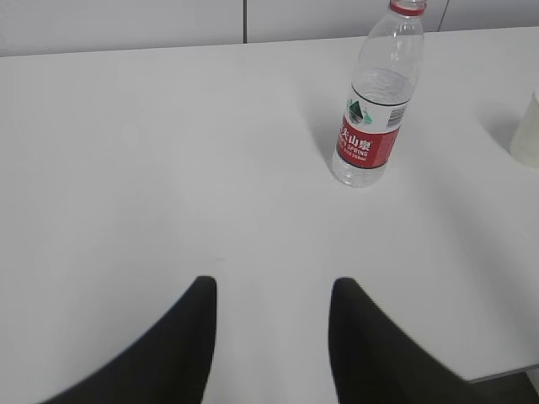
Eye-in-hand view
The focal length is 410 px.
Q1. How far across, left or right, is the bottle from the jaws (meters)? Just the number. Count right as positive.
A1. 0.098

Q2. What is the distance between the camera and the bottle (meters)? Just the number.
A2. 0.394

